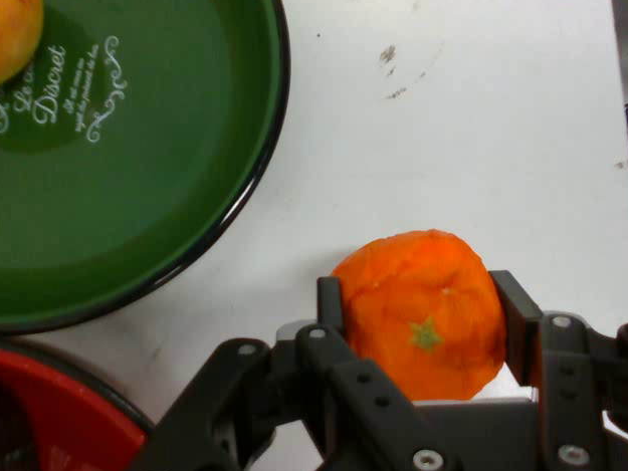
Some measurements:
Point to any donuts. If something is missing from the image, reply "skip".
skip
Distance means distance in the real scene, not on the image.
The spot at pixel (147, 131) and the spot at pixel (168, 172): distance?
23 millimeters.
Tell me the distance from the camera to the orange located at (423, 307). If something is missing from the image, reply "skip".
174 millimeters.
